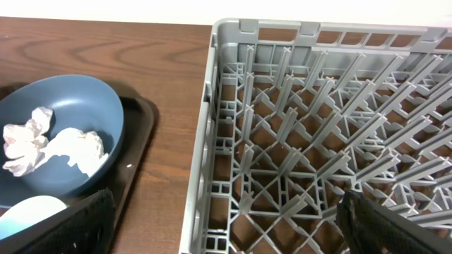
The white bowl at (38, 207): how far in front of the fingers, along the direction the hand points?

4.0 inches

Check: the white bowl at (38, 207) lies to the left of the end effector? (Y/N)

Y

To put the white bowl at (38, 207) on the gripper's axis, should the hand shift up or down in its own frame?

down

